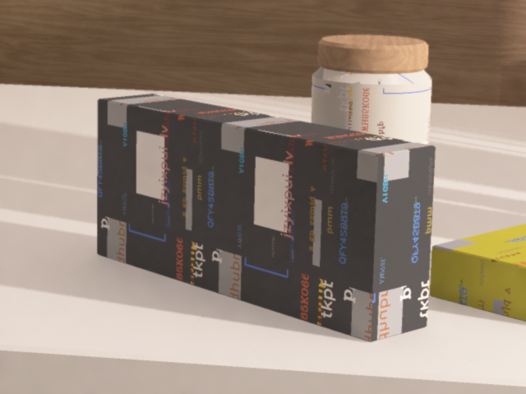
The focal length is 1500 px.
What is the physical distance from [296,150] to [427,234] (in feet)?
0.234

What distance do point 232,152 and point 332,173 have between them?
68 millimetres

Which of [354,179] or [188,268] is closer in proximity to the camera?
[354,179]

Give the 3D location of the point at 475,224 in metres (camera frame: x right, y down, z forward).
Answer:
(0.129, 0.017, 0.912)

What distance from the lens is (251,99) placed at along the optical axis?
4.639 ft

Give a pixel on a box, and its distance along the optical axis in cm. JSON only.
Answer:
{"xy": [269, 211], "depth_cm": 70.9}

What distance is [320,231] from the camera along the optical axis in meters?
0.685

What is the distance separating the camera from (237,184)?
72.3 centimetres

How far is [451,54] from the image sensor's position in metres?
3.537

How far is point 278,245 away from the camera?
70.7 centimetres

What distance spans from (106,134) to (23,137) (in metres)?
0.397

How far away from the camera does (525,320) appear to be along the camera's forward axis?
27.87 inches

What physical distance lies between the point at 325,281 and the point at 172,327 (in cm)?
7.3

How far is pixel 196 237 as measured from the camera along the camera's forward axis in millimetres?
751

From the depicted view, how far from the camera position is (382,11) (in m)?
3.593

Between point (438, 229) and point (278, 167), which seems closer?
point (278, 167)

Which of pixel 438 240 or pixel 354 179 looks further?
pixel 438 240

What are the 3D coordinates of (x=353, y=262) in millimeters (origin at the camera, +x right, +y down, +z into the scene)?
(41, 29, 671)
